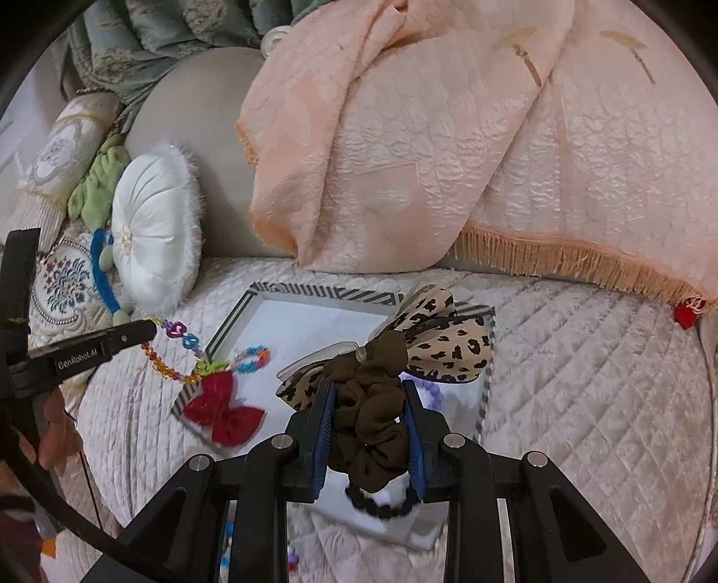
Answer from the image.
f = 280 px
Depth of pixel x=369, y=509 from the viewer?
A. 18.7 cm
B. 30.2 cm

A. 18.7 cm

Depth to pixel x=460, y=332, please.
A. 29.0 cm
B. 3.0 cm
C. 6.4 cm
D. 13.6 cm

D. 13.6 cm

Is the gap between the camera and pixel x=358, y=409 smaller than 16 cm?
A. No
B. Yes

B. Yes

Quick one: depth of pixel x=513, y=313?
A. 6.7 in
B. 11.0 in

B. 11.0 in

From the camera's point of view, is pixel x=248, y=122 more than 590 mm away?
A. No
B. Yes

A. No

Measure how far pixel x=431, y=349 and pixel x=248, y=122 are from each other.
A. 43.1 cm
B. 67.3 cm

A. 43.1 cm

